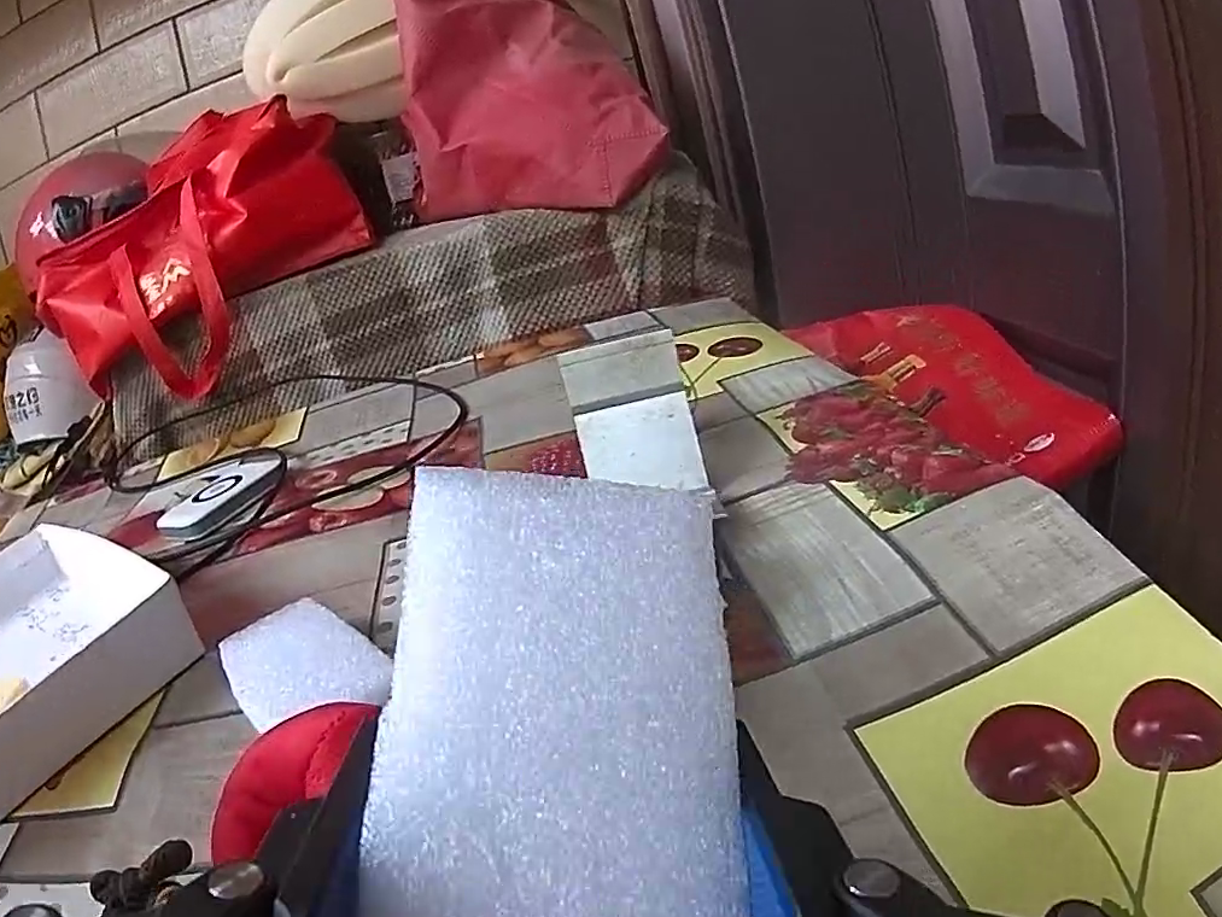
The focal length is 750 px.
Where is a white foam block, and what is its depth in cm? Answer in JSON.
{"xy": [561, 742], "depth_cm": 10.1}
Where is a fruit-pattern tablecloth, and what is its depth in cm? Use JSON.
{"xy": [1104, 694], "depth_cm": 17.1}
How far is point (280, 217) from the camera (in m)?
0.682
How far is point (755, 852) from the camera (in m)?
0.087
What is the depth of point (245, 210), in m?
0.655
